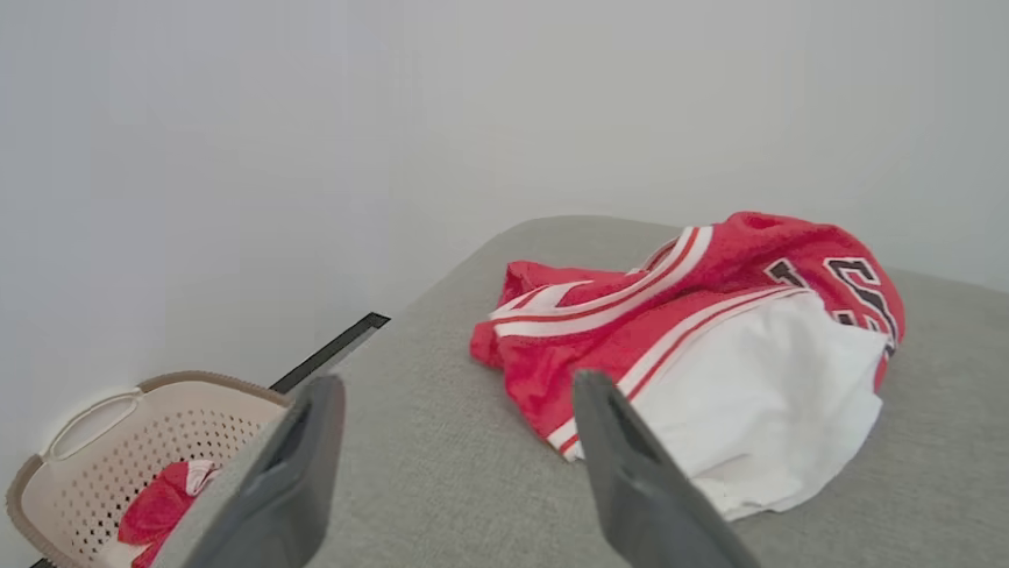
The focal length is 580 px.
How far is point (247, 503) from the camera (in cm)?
7.5
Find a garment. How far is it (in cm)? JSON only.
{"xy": [739, 333], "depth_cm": 28.3}
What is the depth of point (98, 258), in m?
0.605
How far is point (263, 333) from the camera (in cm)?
83.8
